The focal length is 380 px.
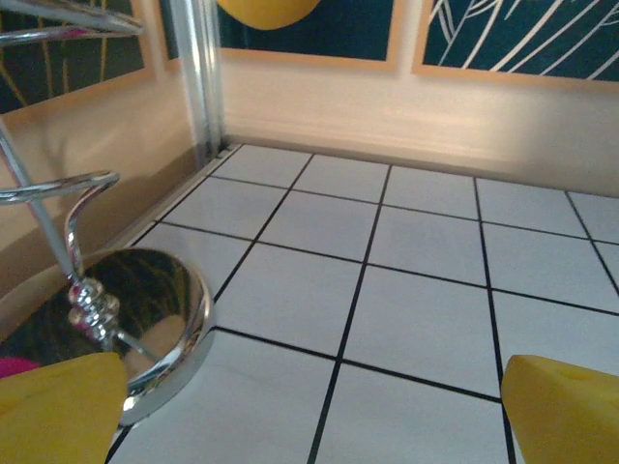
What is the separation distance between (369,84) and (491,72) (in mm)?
136

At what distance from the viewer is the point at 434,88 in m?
0.445

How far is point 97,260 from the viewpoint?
0.941 feet

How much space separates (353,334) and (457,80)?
1.081ft

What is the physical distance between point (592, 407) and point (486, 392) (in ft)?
0.604

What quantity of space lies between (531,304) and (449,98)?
0.263m

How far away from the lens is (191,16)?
1.485 feet

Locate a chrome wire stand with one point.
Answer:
[145, 318]

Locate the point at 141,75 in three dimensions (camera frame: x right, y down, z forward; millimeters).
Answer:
(-184, -175, 420)

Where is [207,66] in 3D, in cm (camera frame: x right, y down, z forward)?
(-12.9, -21.7, 49.1)

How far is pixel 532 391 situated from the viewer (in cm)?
8.3

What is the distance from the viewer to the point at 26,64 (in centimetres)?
30.1

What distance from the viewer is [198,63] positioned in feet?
1.582

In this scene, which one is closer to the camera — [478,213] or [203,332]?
[203,332]

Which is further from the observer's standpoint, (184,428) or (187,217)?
(187,217)

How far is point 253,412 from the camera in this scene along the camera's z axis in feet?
0.708

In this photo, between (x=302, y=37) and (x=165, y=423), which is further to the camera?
(x=302, y=37)

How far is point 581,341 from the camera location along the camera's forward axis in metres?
0.261
